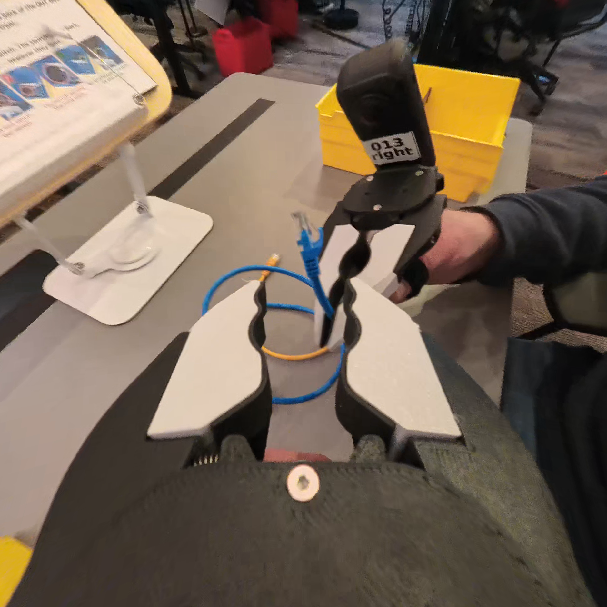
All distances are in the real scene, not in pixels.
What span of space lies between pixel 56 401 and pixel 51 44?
376mm

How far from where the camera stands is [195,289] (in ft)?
1.228

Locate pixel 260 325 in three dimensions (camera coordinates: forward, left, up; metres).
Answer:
(0.101, 0.017, -0.009)

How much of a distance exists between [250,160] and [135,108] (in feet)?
0.861

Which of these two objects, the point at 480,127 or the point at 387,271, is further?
the point at 480,127

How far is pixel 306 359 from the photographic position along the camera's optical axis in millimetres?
317

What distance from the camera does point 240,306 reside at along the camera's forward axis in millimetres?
105

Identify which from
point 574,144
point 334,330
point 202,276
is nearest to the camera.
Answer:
point 334,330

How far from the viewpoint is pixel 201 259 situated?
40.1 centimetres

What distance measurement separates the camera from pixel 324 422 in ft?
0.925

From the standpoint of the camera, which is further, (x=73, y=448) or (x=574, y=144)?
(x=574, y=144)

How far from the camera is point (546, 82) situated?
1.979 meters

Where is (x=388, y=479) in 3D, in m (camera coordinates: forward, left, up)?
(0.049, -0.016, -0.033)

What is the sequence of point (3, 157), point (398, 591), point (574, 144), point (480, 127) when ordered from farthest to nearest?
1. point (574, 144)
2. point (480, 127)
3. point (3, 157)
4. point (398, 591)

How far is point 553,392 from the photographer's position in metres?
0.292

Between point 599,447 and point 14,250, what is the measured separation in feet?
2.582

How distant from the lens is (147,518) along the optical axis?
0.045 meters

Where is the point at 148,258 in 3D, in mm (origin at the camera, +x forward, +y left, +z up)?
(395, 235, 69)

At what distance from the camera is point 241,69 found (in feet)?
7.239

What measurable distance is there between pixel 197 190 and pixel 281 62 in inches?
112.45

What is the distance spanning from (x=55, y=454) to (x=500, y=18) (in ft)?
10.503

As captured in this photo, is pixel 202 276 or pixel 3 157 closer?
pixel 3 157

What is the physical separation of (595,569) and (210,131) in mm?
828
